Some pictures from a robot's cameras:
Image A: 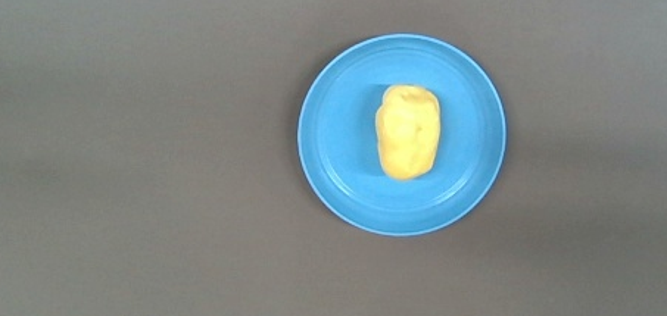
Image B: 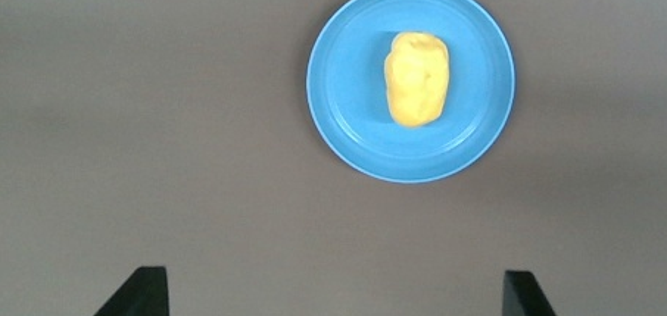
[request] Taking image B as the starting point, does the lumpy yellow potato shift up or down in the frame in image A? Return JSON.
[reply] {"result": "down"}
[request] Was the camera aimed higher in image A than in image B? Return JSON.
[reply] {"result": "yes"}
